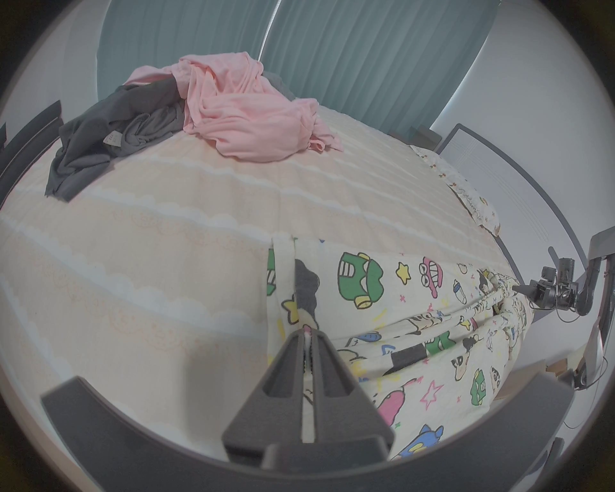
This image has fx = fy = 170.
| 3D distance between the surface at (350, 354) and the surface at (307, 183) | 20cm |
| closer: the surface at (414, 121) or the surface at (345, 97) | The surface at (345, 97) |
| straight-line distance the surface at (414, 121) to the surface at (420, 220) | 175cm |
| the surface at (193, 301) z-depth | 9cm |
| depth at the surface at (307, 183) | 22cm |
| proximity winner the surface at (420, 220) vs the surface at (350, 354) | The surface at (350, 354) |
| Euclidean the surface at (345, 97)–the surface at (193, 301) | 163cm |
